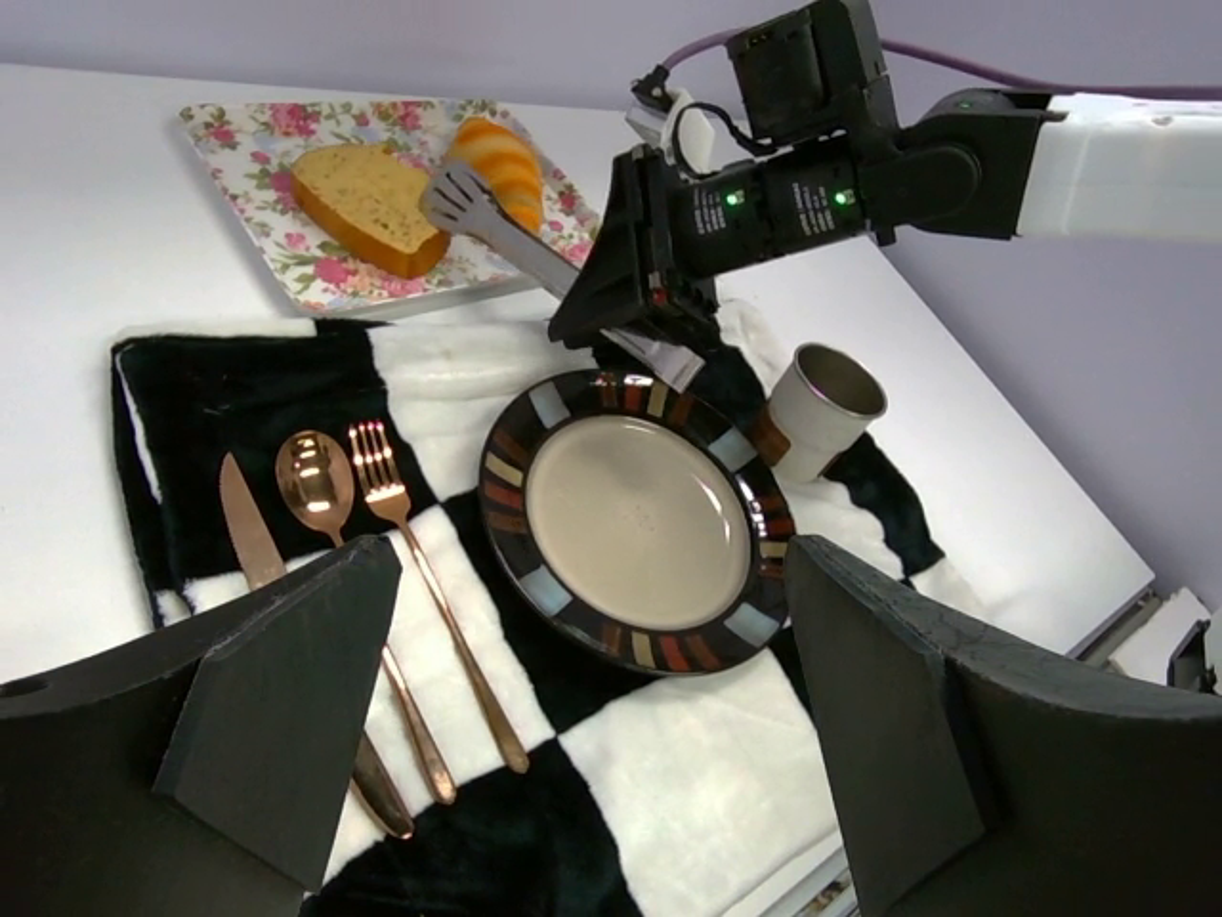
**Question:** what is distance of the slice @ (354, 190) to the camera
(in cm) No need to be exact.
**Answer:** 54 cm

**Question:** Measure the width of the slice @ (354, 190) from the image. (in cm) No need to be exact.
**Answer:** 12 cm

**Question:** please estimate depth for the ribbed orange toy croissant @ (489, 148)
(in cm) No need to be exact.
**Answer:** 60 cm

